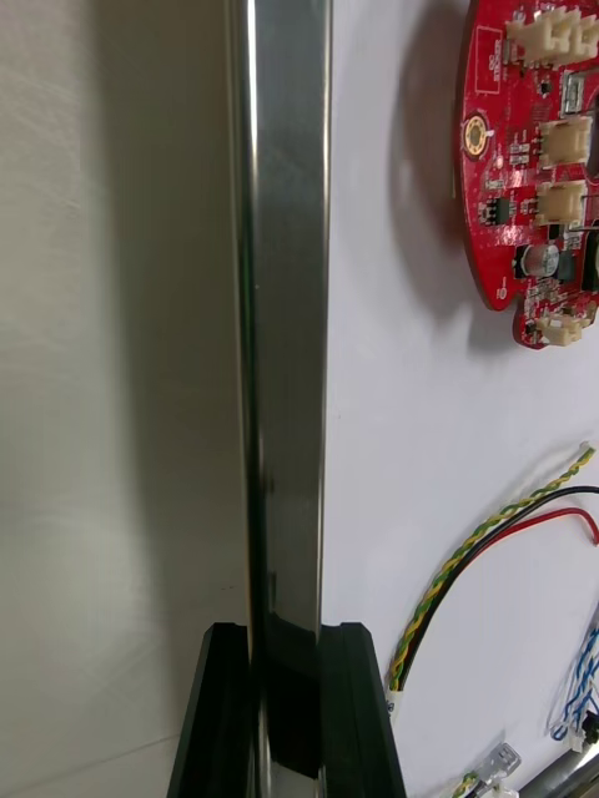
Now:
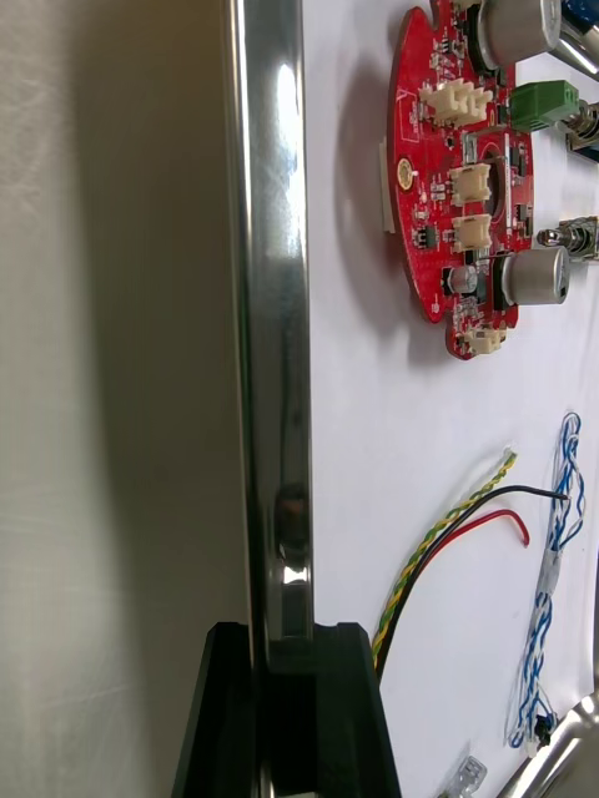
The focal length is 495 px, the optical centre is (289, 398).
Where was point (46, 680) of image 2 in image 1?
[365, 544]
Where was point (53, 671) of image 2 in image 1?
[370, 538]
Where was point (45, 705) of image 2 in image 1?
[361, 563]
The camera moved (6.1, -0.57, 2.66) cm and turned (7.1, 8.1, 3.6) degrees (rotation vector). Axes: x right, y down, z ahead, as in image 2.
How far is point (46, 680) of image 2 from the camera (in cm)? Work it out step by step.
Same point in image 1: (365, 544)
Lens distortion: small
Without the rotation = (365, 544) rotated by (-7.1, -8.1, -3.6) degrees = (307, 608)
Shift in x = 307 - 46 = 261 px
Pixels from centre = 307 - 289 = 18 px
Depth = (focal length · move right - pixels from centre · move ahead) / shift = (495 · 6.1 - 18 · 2.66) / 261 = (3019.5 - 47.88) / 261 = 2971.62 / 261 = 11.4 cm
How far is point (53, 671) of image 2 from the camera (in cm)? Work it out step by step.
Same point in image 1: (370, 538)
Lens distortion: small
Without the rotation = (370, 538) rotated by (-7.1, -8.1, -3.6) degrees = (312, 601)
Shift in x = 312 - 53 = 259 px
Pixels from centre = 312 - 289 = 23 px
Depth = (focal length · move right - pixels from centre · move ahead) / shift = (495 · 6.1 - 23 · 2.66) / 259 = (3019.5 - 61.18) / 259 = 2958.32 / 259 = 11.4 cm
